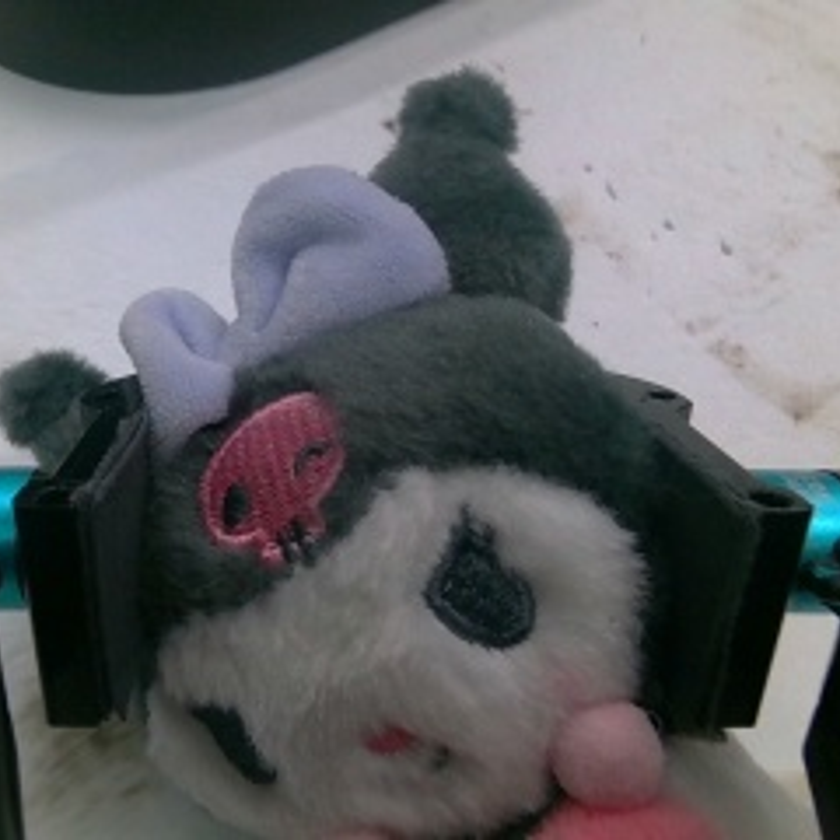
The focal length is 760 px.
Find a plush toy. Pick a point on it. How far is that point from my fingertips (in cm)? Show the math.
Where the fingertips would meet: at (373, 470), depth ≈ 11.4 cm
Plush toy: at (404, 498), depth ≈ 7.9 cm
Ahead = object depth − fingertip depth = 7.9 − 11.4 = -3.5 cm
Right of the fingertips ≈ 0.0 cm
Down from the fingertips ≈ 0.1 cm
Straight-line distance = √(ahead² + right² + down²) = √((-3.5)² + 0.0² + 0.1²) = 3.5 cm
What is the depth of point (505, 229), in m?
0.094
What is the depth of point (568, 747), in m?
0.075
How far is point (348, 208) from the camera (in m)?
0.086
